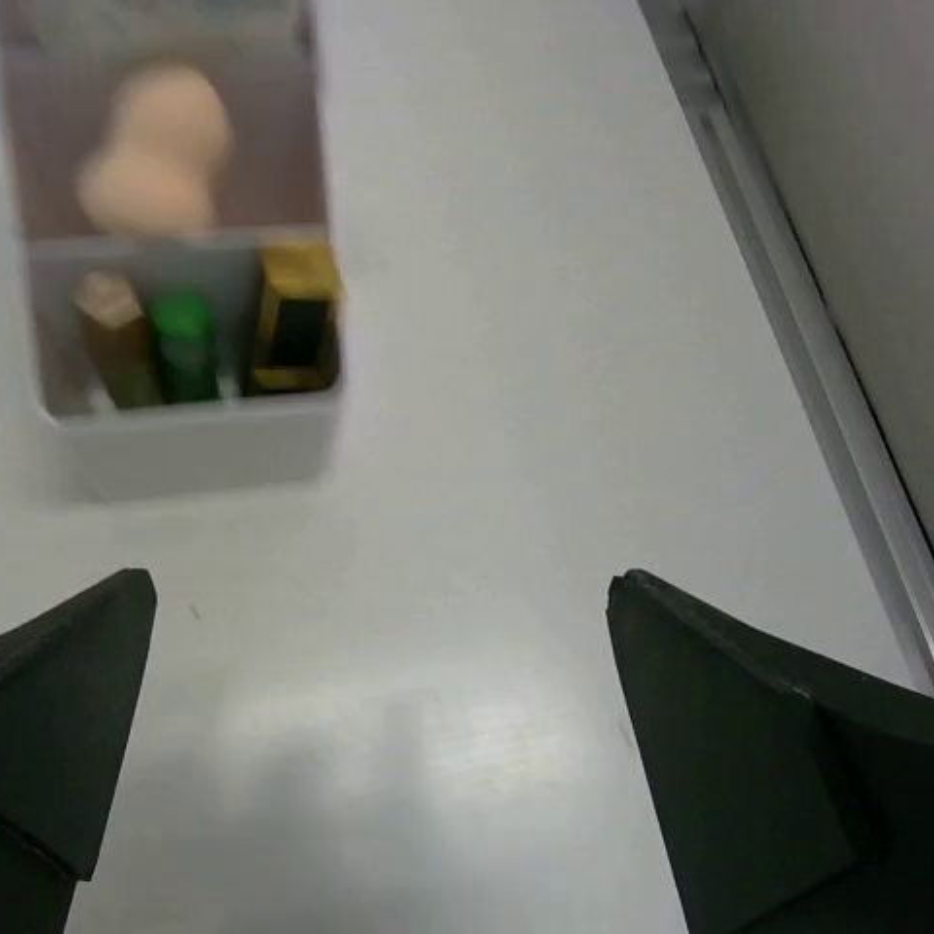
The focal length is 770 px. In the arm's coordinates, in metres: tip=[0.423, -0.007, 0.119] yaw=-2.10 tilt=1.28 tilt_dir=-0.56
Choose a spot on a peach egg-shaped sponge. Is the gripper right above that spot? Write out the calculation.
Peach egg-shaped sponge: at (170, 111)
Spot straight below the gripper: (344, 693)
Error right in the picture: about -0.058 m
Error up in the picture: about 0.142 m
Picture right, in the arm's axes = (cos(yaw), sin(yaw)) = (cos(-2.10), sin(-2.10)) = (-0.505, -0.863)
Picture up, in the arm's axes = (-sin(yaw), cos(yaw)) = (0.863, -0.505)
Move = error right * picture right + error up * picture up = -0.058 * (-0.505, -0.863) + 0.142 * (0.863, -0.505) = (0.152, -0.022) m
Goal = tip + move = (0.423, -0.007) + (0.152, -0.022) = (0.575, -0.029) m
Length of the move = sqrt(0.152^2 + (-0.022)^2) = 0.154 m
Lined up (within 0.02 m)? 0.154 >= 0.02, so no
